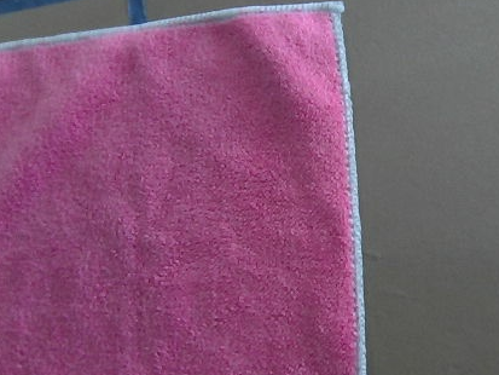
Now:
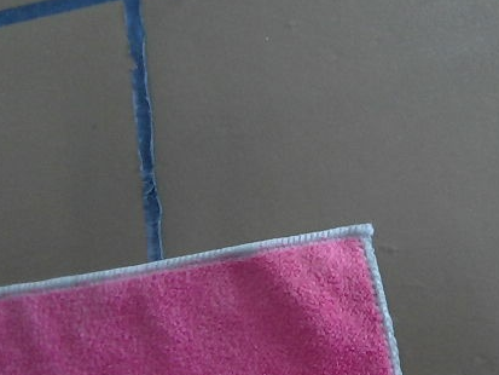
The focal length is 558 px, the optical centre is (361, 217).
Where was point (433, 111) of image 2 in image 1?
[426, 119]
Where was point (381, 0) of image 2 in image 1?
[382, 0]
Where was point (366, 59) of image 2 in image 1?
[364, 62]
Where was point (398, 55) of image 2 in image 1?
[395, 58]
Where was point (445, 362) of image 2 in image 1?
[420, 370]
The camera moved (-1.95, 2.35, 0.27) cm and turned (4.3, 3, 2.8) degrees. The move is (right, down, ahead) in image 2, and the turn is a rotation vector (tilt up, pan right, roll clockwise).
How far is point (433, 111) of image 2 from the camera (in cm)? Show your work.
In image 1: (426, 119)
Lens distortion: small
Without the rotation = (426, 119) rotated by (-4.3, -3, -2.8) degrees = (392, 160)
Disparity in y = 160 - 111 = 49 px
Pixels from centre = 160 - 217 = -57 px
Depth = (focal length × move down - pixels from centre × move ahead) / disparity = (558 × 2.35 - (-57) × 0.27) / 49 = (1311.3 - (-15.39)) / 49 = 1326.69 / 49 = 27.1 cm
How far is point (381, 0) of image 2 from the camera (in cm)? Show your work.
In image 1: (382, 0)
Lens distortion: small
Without the rotation = (382, 0) rotated by (-4.3, -3, -2.8) degrees = (343, 47)
Disparity in y = 47 - 0 = 47 px
Pixels from centre = 47 - 217 = -170 px
Depth = (focal length × move down - pixels from centre × move ahead) / disparity = (558 × 2.35 - (-170) × 0.27) / 47 = (1311.3 - (-45.9)) / 47 = 1357.2 / 47 = 28.9 cm
